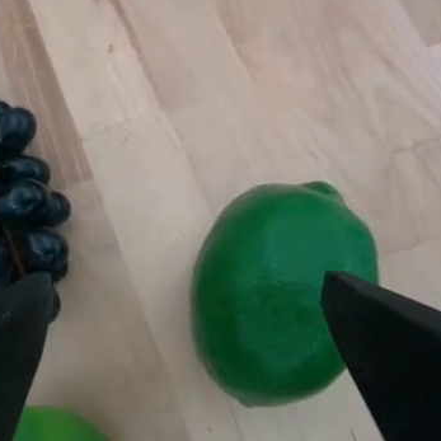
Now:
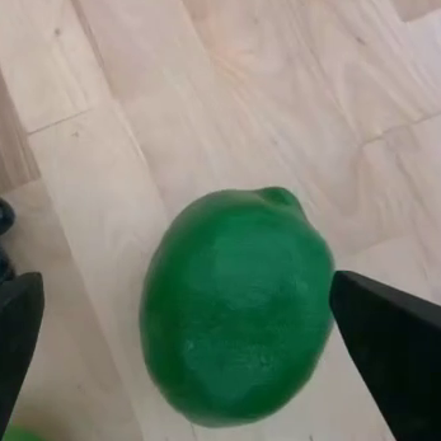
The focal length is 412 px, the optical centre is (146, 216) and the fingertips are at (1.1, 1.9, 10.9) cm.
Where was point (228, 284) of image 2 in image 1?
[279, 264]
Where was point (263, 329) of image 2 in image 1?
[311, 308]
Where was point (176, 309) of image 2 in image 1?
[229, 289]
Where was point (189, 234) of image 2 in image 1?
[242, 219]
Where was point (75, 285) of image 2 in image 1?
[122, 278]
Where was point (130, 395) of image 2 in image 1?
[173, 383]
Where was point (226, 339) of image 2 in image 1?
[278, 315]
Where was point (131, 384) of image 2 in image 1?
[175, 372]
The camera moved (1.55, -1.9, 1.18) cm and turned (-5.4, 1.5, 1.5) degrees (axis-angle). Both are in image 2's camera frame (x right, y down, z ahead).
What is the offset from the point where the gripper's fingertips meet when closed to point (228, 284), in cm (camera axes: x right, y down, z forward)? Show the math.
In image 1: (279, 264)
Lens distortion: small
Corrected for the turn = (279, 264) rotated by (5.4, -1.5, -1.5) degrees = (267, 221)
Shift in y = 221 - 284 = -63 px
Pixels from centre = 221 - 216 = 5 px
Depth = (focal length * move down - pixels from centre * move ahead) / shift = (412 * (-1.9) - 5 * 1.18) / (-63) = (-782.8 - 5.9) / (-63) = -788.7 / (-63) = 12.5 cm
Right of the camera = (x - centre x) * depth / focal length = (228 - 146) * 12.5 / 412 = 2.5 cm
Down from the camera = (y - centre y) * depth / focal length = (284 - 216) * 12.5 / 412 = 2.1 cm
From the fingertips = (right, down, depth) - fingertips = (2.5, 2.1, 12.5) - (1.1, 1.9, 10.9) = (1.4, 0.2, 1.6) cm
Is that point where the fingertips would close? maybe
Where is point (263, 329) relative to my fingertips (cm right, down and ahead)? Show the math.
In image 1: (311, 308)
Lens distortion: small
Corrected for the turn = (311, 308) rotated by (5.4, -1.5, -1.5) degrees = (298, 263)
Shift in y = 263 - 329 = -66 px
Pixels from centre = 263 - 216 = 47 px
Depth = (focal length * move down - pixels from centre * move ahead) / shift = (412 * (-1.9) - 47 * 1.18) / (-66) = (-782.8 - 55.46) / (-66) = -838.26 / (-66) = 12.7 cm
Right of the camera = (x - centre x) * depth / focal length = (263 - 146) * 12.7 / 412 = 3.6 cm
Down from the camera = (y - centre y) * depth / focal length = (329 - 216) * 12.7 / 412 = 3.5 cm
From the fingertips = (right, down, depth) - fingertips = (3.6, 3.5, 12.7) - (1.1, 1.9, 10.9) = (2.5, 1.6, 1.8) cm
Is that point where the fingertips would close? no
